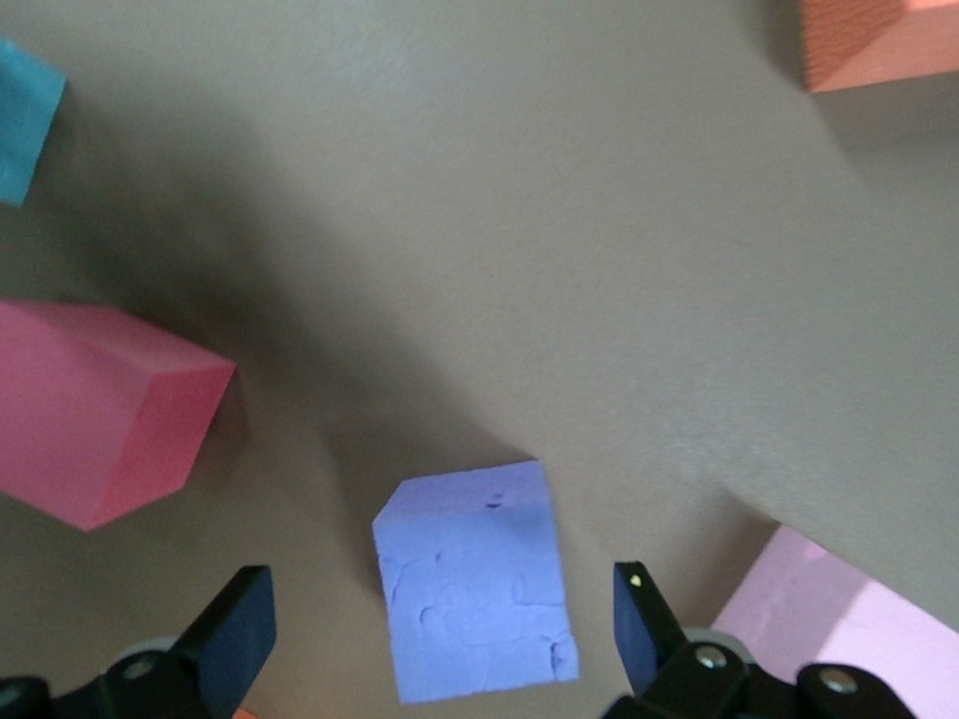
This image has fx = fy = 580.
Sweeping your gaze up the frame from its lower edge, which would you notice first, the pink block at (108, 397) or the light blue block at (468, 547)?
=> the light blue block
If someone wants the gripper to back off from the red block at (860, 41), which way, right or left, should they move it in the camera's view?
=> left
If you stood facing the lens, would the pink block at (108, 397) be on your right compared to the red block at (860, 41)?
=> yes
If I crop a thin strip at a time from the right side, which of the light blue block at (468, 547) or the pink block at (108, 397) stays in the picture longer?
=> the pink block
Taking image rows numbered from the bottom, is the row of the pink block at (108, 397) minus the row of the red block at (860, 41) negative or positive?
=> negative
